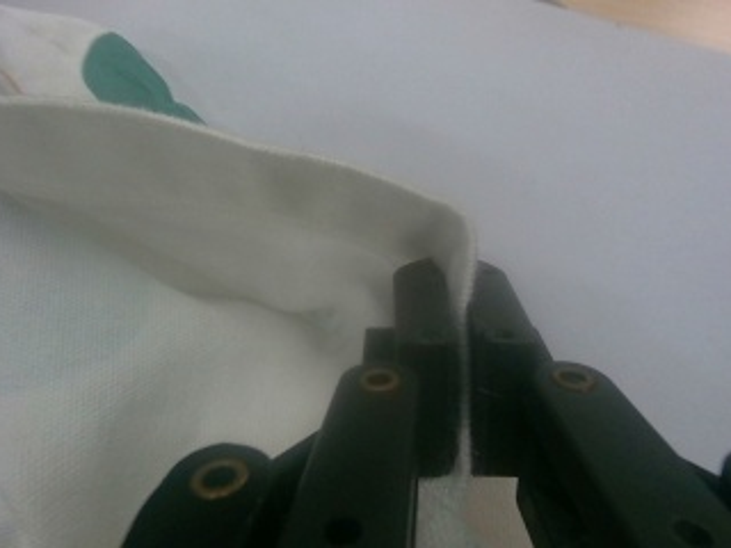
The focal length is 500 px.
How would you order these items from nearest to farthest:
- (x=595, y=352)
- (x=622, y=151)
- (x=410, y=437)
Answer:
1. (x=410, y=437)
2. (x=595, y=352)
3. (x=622, y=151)

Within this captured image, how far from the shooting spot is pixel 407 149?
0.224m

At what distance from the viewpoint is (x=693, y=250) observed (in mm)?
182

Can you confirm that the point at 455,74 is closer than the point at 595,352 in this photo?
No

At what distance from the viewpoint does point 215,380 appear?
15.1cm

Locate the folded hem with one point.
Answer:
(261, 183)

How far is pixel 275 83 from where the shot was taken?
254mm

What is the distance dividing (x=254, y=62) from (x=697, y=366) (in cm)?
24.5

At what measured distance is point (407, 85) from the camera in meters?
0.247

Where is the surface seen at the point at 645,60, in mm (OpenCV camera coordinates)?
(143, -109, 242)

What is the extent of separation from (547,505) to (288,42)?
0.268 meters

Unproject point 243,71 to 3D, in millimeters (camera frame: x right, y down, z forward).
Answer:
(-63, -105, 261)

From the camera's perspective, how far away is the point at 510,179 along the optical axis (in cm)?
20.9

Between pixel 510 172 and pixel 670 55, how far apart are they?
11.9 centimetres

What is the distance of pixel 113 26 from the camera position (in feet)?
0.950

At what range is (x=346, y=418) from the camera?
6.5 cm

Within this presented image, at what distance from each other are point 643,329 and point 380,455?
0.146m

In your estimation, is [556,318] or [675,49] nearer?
[556,318]
